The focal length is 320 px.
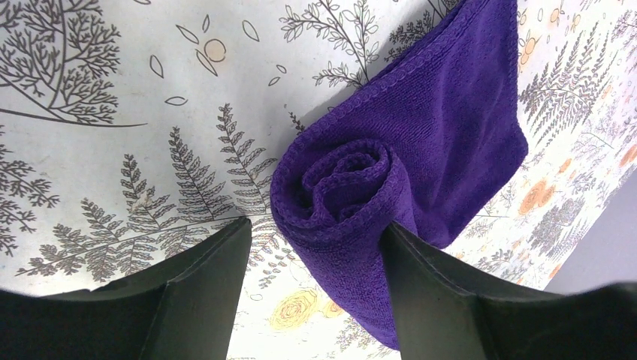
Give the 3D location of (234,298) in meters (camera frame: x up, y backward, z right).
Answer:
(-0.045, -0.124, -0.033)

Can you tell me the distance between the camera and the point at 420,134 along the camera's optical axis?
0.165 meters

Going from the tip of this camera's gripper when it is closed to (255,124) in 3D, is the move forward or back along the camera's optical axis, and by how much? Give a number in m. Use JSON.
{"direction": "back", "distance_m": 0.021}

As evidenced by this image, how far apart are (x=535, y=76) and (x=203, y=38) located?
230mm

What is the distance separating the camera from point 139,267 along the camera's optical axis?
13.1 cm

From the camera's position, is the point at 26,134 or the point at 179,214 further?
the point at 179,214

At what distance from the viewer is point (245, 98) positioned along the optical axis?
0.399 ft

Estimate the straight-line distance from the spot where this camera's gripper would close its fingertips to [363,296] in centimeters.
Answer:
4.4

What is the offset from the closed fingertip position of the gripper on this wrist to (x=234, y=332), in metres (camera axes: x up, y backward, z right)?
(-0.066, -0.034, -0.046)

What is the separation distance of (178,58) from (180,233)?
0.070 meters

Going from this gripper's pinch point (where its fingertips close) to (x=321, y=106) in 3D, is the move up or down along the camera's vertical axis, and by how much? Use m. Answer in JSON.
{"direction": "up", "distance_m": 0.053}

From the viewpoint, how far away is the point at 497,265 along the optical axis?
39.4 centimetres

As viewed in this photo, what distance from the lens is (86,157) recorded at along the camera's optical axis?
0.102m

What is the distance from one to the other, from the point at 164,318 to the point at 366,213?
0.271ft

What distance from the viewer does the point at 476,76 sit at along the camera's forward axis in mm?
178

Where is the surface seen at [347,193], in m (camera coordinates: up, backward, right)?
(-0.004, -0.137, 0.012)

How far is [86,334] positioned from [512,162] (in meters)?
0.257

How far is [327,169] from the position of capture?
0.143 metres

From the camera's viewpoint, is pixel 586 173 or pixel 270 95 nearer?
pixel 270 95

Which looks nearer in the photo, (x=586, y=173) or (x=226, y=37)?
(x=226, y=37)

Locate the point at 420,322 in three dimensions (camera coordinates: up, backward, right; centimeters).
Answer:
(-4.0, -9.3, 2.9)

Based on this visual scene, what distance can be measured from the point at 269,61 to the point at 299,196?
5.8 cm

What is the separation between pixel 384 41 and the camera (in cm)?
14.4

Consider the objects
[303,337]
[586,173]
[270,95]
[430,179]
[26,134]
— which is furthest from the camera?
[586,173]

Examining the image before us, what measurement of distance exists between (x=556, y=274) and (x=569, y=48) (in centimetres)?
60.6

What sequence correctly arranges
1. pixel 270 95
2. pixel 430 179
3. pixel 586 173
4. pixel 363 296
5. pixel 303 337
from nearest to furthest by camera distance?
pixel 270 95, pixel 363 296, pixel 430 179, pixel 303 337, pixel 586 173

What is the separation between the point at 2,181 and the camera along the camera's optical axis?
9.4 cm
